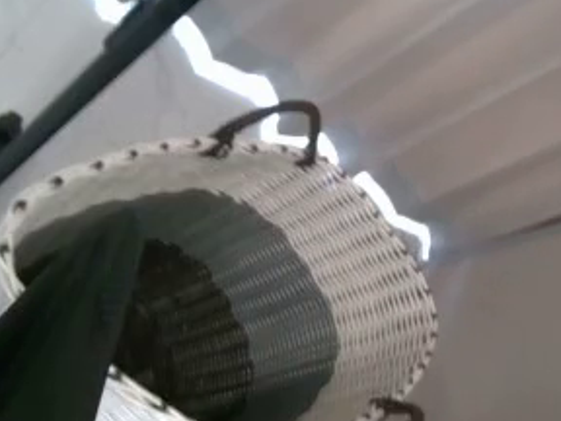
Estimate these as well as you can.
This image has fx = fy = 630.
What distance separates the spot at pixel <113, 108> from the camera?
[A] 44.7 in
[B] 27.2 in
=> A
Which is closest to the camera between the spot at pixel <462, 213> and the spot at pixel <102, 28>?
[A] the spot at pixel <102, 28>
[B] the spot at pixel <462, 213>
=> A
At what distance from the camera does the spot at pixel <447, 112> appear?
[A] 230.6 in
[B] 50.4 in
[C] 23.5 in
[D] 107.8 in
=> B
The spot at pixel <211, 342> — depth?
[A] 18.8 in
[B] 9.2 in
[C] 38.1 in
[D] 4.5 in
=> C
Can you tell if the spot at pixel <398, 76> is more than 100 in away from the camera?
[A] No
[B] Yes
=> A
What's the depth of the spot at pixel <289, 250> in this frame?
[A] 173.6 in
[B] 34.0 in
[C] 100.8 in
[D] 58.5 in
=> B
